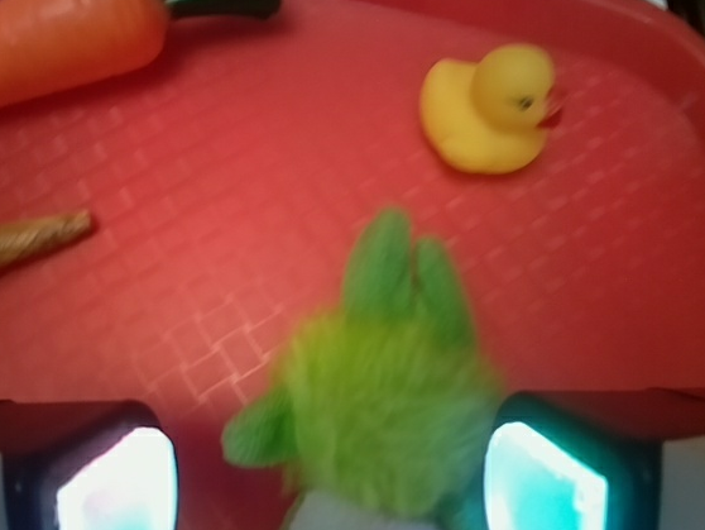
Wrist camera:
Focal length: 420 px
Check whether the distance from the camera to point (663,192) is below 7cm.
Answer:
no
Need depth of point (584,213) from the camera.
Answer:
0.113m
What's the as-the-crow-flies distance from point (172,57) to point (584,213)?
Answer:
0.121m
